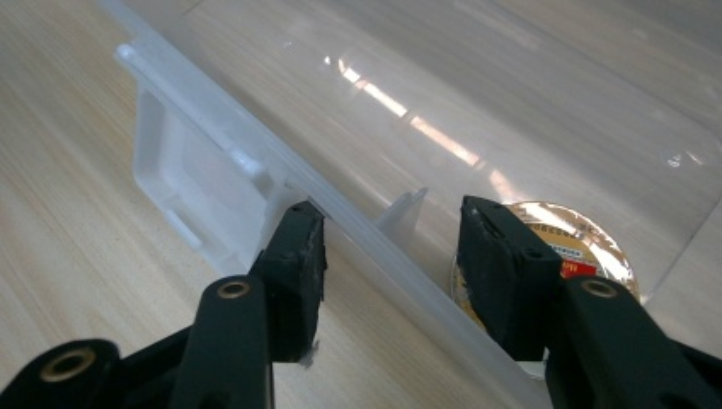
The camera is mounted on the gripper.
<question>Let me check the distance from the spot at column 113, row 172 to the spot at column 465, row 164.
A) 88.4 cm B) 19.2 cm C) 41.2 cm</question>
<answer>B</answer>
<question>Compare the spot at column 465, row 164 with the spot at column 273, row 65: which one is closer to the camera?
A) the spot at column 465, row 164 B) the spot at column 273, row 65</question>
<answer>A</answer>
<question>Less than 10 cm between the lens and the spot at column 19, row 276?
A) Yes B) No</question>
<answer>B</answer>
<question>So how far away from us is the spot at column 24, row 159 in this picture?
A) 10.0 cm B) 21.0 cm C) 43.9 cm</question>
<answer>B</answer>
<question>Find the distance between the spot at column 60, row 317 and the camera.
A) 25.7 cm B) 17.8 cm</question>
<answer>B</answer>
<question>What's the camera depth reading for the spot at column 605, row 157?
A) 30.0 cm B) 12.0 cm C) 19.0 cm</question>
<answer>C</answer>
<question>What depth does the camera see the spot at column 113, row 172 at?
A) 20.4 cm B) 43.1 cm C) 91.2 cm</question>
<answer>A</answer>
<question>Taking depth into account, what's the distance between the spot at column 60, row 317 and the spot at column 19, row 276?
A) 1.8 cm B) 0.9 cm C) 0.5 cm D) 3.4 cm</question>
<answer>D</answer>
